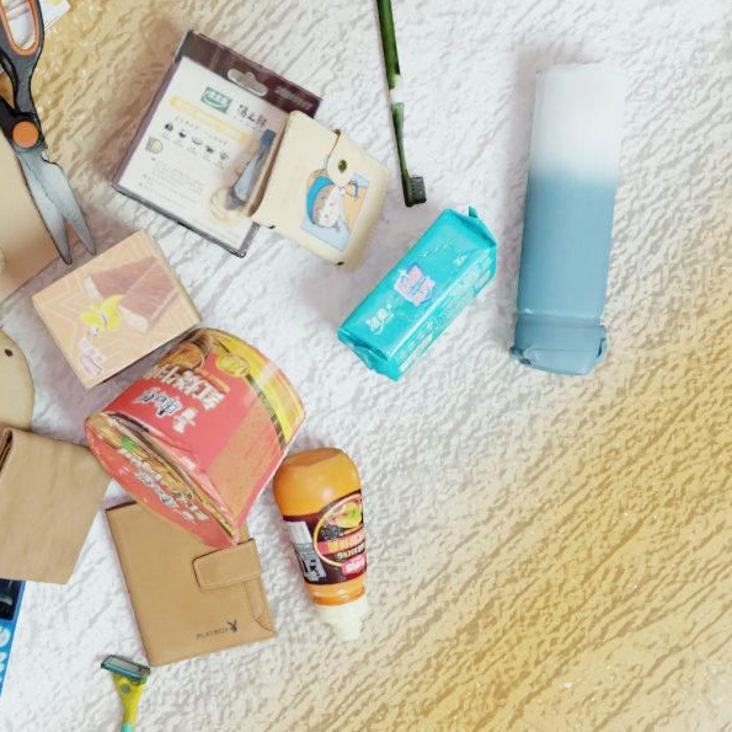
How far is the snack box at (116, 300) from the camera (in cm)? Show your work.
Endpoints: (56, 344), (174, 271)
Actual size ~ 10.2 cm
Size in the image = sqrt((174 - 56)**2 + (344 - 271)**2) = 139 px
Focal length ~ 1130 px
Distance from the camera = focal length * actual size / size in the image = 1130 * 10.2 / 139 = 82.9 cm
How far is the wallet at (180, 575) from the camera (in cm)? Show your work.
Endpoints: (131, 502), (172, 663)
Actual size ~ 12.9 cm
Size in the image = sqrt((172 - 131)**2 + (663 - 502)**2) = 166 px
Distance from the camera = focal length * actual size / size in the image = 1130 * 12.9 / 166 = 87.8 cm
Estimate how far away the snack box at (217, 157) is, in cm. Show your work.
Endpoints: (256, 62), (176, 223)
Actual size ~ 13.2 cm
Size in the image = sqrt((256 - 176)**2 + (223 - 62)**2) = 180 px
Distance from the camera = focal length * actual size / size in the image = 1130 * 13.2 / 180 = 82.9 cm
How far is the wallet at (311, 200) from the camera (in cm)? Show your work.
Endpoints: (348, 134), (300, 246)
Actual size ~ 8.8 cm
Size in the image = sqrt((348 - 300)**2 + (246 - 134)**2) = 122 px
Distance from the camera = focal length * actual size / size in the image = 1130 * 8.8 / 122 = 81.5 cm
